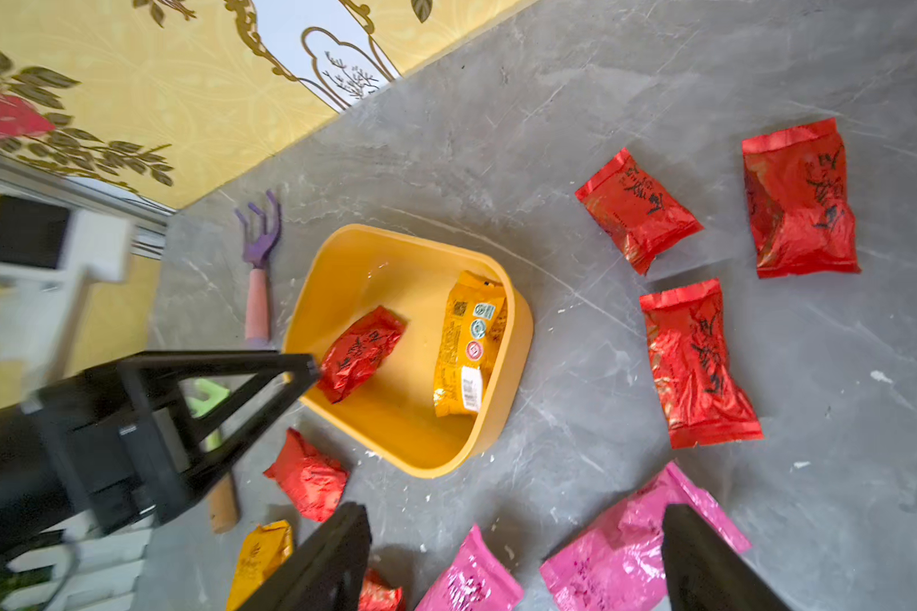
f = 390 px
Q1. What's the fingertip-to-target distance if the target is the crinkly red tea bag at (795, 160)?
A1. About 28.4 centimetres

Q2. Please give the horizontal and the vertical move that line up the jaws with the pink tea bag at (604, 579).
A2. Right: 6.0 centimetres; down: 16.7 centimetres

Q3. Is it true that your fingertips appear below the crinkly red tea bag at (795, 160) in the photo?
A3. Yes

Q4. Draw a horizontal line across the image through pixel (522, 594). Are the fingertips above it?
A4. Yes

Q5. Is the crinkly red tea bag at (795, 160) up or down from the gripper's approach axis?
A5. Up

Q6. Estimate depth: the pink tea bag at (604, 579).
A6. About 24.4 centimetres

